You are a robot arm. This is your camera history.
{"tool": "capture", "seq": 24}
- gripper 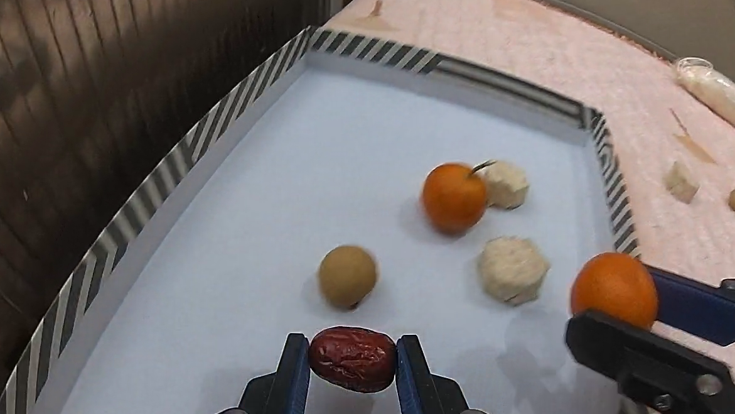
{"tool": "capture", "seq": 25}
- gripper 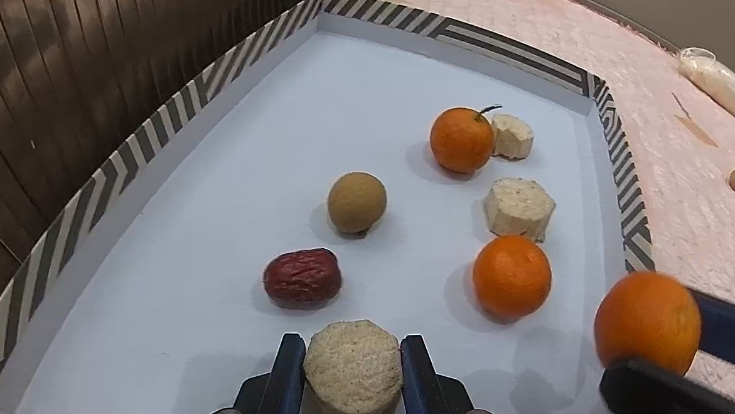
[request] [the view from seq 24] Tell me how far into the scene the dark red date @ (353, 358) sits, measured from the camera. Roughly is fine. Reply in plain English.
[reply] Depth: 0.11 meters.
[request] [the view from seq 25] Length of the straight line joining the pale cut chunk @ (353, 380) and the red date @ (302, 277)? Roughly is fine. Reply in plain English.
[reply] It comes to 0.04 meters.
